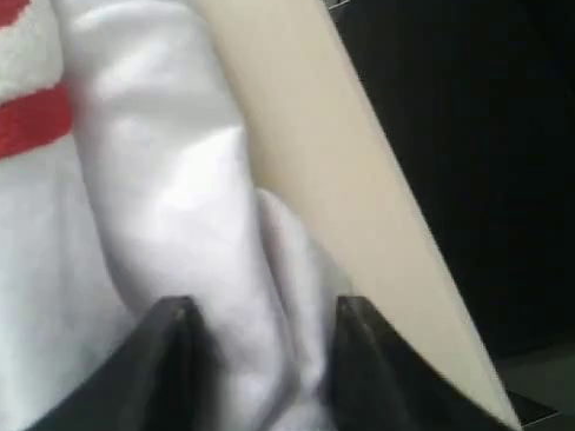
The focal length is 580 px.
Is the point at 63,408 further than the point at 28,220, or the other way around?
the point at 28,220

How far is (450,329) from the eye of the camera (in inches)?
5.47

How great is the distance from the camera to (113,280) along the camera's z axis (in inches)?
4.55

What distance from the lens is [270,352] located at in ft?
0.36

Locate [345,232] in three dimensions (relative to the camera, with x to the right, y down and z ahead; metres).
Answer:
(0.014, 0.004, 0.145)

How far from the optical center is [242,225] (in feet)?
0.38

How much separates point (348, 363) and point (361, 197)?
44 millimetres

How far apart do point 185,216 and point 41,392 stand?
41 mm

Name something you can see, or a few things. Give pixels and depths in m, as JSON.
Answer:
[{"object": "white T-shirt", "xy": [157, 163], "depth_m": 0.120}]

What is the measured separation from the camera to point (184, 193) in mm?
119

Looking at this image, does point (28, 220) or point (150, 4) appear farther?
point (150, 4)

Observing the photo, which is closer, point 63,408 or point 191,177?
point 63,408

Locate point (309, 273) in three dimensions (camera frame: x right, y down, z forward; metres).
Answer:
(0.005, 0.012, 0.122)

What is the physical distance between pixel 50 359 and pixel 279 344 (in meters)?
0.04

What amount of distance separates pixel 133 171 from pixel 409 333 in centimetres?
7.4

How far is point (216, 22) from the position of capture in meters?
0.16

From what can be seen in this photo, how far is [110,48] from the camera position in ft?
0.40

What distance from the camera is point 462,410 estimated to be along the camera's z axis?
0.08m
